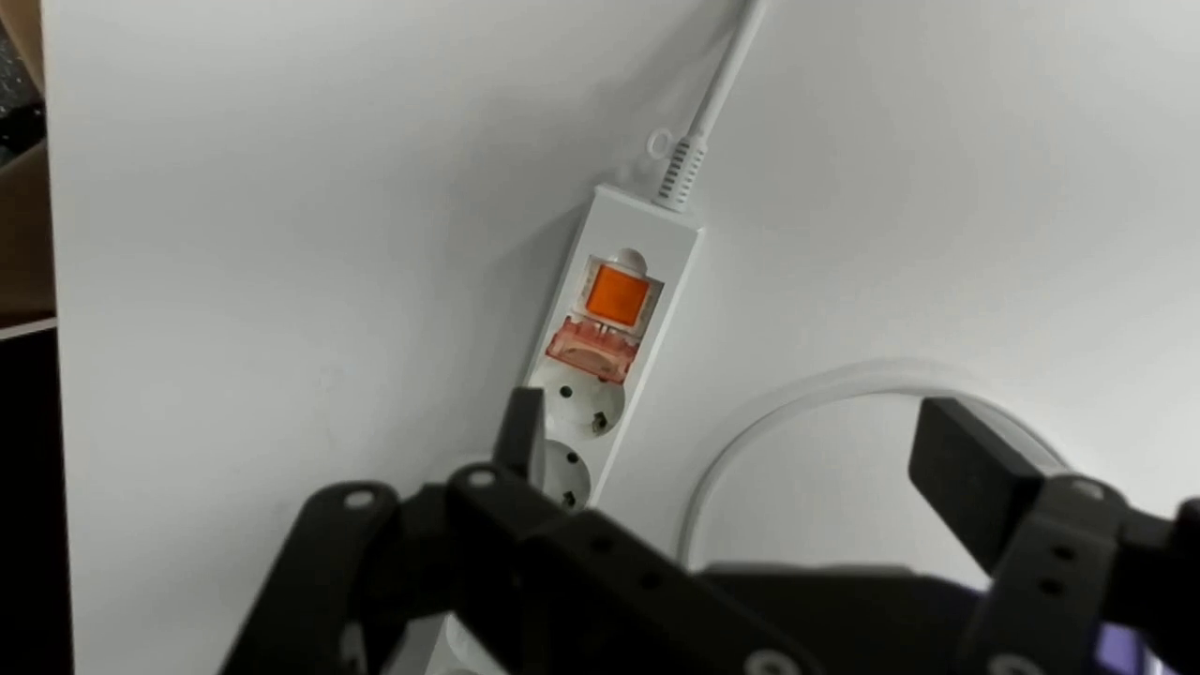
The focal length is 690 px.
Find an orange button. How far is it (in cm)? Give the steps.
Location: (619, 289)
Edges: (592, 287), (642, 305)
Span in the image = √((642 - 592)² + (305 - 287)²) = 53 px
Physical span ≈ 2.3 cm
Distance from the camera = focal length × physical span / span in the image = 690 × 2.3 / 53 = 29.9 cm
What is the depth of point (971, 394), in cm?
30.5
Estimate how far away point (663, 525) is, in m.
0.342
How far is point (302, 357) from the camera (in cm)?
35.2
